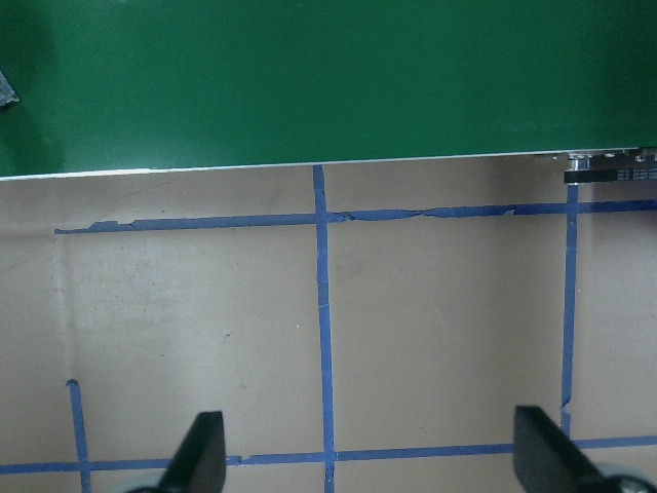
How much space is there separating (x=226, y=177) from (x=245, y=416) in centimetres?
23.5

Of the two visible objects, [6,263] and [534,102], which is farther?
[6,263]

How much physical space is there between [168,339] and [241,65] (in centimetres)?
26.4

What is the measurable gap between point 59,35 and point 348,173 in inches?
9.99

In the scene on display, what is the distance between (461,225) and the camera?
0.45 m

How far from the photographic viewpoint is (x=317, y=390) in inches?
18.53

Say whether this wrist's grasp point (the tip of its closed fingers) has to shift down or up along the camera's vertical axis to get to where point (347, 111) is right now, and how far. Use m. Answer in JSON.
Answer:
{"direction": "up", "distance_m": 0.162}

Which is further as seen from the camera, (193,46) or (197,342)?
(197,342)

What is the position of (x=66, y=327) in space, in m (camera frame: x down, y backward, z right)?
(0.078, -0.459, -0.255)

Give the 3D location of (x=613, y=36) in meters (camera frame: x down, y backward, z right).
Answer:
(-0.160, -0.361, 0.215)

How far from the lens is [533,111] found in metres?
0.37

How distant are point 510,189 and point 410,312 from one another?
15.0cm

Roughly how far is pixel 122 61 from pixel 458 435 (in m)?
0.45

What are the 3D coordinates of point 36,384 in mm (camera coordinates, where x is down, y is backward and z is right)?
(135, -466, -289)

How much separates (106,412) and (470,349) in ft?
1.20

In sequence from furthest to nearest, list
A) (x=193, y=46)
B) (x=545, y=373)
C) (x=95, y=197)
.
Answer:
(x=545, y=373)
(x=95, y=197)
(x=193, y=46)

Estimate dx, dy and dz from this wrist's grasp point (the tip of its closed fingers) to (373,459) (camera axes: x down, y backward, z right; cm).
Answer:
(15.7, -32.1, 3.1)

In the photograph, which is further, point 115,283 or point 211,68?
point 115,283

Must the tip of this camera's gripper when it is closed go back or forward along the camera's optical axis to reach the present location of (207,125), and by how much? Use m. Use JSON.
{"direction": "forward", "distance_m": 0.207}

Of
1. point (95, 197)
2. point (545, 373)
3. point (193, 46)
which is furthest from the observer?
point (545, 373)

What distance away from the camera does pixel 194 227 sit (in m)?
0.45

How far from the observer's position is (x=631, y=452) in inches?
19.08

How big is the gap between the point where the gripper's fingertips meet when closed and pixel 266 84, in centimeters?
28.0

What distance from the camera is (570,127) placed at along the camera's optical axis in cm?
36.9

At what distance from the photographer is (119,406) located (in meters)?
0.47

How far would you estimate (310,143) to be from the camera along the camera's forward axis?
14.56 inches

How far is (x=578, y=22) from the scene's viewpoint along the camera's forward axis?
36.0 cm
